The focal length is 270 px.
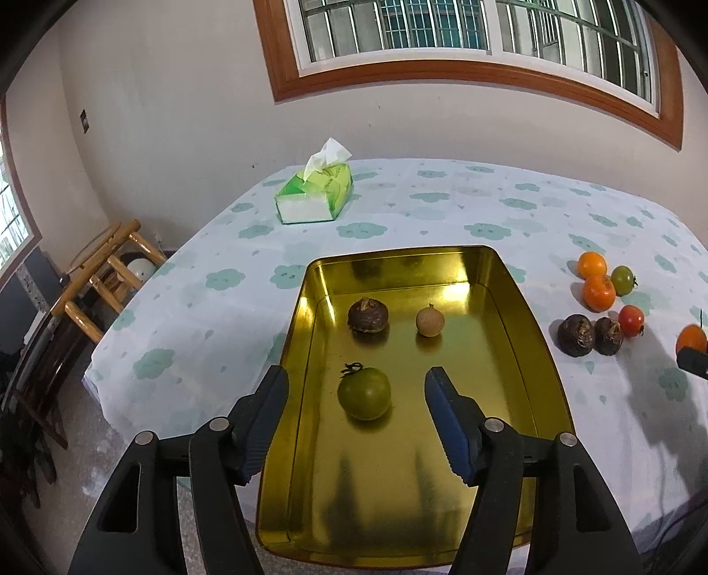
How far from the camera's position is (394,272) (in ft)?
0.840

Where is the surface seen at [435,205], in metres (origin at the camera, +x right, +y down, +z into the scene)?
(0.126, -0.150, 0.402)

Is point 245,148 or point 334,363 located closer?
point 334,363

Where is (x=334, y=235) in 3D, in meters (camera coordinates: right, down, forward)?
(-0.029, -0.090, 0.374)

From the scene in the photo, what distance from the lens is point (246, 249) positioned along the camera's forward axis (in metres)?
0.389

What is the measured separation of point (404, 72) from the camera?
23.01 inches

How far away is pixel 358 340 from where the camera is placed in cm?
23.6

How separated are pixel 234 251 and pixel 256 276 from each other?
3.74 inches

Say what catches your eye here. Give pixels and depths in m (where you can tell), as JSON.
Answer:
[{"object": "dark water chestnut", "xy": [368, 315]}, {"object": "small tan longan", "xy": [428, 322], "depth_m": 0.215}, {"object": "gold tin tray", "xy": [509, 301], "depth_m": 0.202}, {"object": "green tissue pack", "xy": [317, 195], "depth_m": 0.383}, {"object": "wooden stool", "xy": [91, 265]}, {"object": "green tomato", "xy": [364, 392], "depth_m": 0.168}]

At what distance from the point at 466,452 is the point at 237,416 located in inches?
2.81

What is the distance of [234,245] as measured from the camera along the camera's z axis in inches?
16.03

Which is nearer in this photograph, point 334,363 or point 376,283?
point 334,363

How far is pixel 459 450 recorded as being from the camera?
70 millimetres

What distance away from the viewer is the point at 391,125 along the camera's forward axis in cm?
72.7

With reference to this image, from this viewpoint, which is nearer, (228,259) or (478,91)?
(228,259)

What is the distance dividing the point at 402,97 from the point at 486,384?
826 mm

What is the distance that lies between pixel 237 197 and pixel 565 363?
1291mm

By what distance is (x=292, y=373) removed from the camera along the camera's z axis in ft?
0.603
